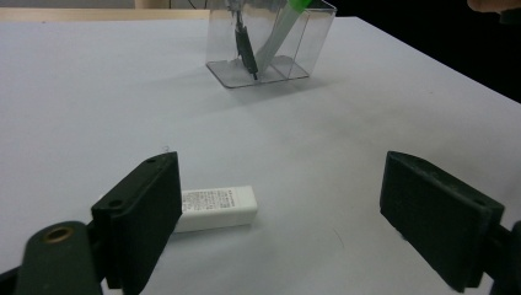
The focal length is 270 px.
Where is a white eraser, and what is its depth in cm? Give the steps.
Position in the image: (215, 207)
Edge pixels: (212, 188), (217, 227)
Span in pixels = sqrt((217 - 212)**2 + (227 - 188)**2) = 39 px
Physical span ~ 2.4 cm
Distance = focal length * physical span / span in pixels = 270 * 2.4 / 39 = 16.6 cm
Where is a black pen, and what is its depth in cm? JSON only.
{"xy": [246, 49], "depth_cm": 26.3}
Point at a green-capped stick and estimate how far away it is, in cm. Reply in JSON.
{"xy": [289, 19], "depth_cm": 26.3}
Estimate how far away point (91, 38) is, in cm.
30.1
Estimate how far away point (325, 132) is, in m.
0.271
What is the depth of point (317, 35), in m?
0.303
